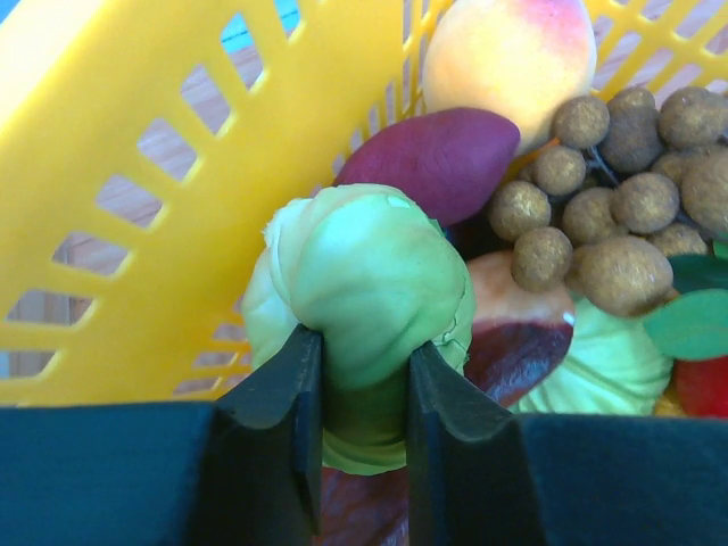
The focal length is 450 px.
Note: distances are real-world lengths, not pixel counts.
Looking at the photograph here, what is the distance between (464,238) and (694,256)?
9.6 cm

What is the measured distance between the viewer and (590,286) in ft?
0.52

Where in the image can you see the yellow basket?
[124, 215]

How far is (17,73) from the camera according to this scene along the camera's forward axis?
7.4 cm

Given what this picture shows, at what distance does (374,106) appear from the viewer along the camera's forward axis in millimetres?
199

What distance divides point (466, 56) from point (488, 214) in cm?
6.8

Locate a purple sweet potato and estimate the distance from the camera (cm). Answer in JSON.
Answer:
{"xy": [438, 159], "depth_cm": 17.6}

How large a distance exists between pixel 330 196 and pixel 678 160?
0.14 meters

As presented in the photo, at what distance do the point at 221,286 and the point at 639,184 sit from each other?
0.522 feet

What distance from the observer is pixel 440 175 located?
17.6 centimetres

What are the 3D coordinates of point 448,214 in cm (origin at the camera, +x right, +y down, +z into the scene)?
(3.2, -2.6, 18.5)

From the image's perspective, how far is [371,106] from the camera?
0.646 feet

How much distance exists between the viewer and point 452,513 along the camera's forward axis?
2.50 inches

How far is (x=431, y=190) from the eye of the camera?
0.18 metres

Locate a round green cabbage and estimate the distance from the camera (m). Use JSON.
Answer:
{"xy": [377, 267], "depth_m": 0.113}

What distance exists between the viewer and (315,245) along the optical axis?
0.12 meters

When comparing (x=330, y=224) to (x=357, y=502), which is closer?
(x=330, y=224)

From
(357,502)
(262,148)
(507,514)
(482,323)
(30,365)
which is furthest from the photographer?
(482,323)

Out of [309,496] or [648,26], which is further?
[648,26]

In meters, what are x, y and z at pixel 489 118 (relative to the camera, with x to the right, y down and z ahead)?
(0.048, -0.063, 0.177)
